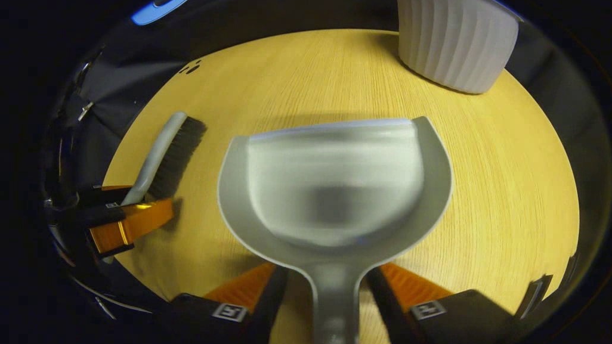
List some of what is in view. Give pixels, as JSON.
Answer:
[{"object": "bin", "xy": [451, 33]}, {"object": "broom", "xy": [160, 152]}, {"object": "pale dustpan", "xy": [336, 182]}]

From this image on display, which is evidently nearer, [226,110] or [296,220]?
[296,220]

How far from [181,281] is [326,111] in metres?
0.335

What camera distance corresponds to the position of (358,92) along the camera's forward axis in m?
0.242

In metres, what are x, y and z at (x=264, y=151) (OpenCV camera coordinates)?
(-0.041, -0.023, 0.186)

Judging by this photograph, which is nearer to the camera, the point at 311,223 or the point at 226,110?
the point at 311,223

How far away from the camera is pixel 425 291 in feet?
0.225

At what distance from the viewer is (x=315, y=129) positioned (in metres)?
0.169

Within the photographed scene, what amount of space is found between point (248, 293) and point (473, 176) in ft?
0.821

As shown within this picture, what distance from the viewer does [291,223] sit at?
157mm

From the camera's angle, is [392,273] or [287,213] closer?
[392,273]

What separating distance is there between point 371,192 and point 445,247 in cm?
10.5

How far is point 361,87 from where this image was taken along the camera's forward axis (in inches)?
9.67

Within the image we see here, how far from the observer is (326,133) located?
6.62 inches

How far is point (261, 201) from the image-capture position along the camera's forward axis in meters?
0.170

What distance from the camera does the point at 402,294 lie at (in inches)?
2.82

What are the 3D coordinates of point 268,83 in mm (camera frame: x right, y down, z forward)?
(-68, -173, 293)
